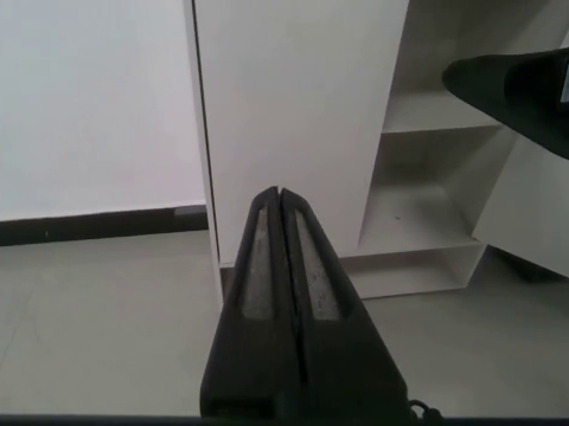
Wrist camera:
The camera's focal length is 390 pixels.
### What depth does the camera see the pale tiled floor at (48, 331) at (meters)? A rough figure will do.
0.67 meters

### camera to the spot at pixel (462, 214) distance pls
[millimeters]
755 millimeters

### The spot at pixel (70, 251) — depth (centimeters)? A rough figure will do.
81 centimeters

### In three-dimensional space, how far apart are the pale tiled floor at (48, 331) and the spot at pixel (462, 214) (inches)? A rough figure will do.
32 inches

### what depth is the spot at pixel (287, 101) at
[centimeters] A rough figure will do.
49 centimeters

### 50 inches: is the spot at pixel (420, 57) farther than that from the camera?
no

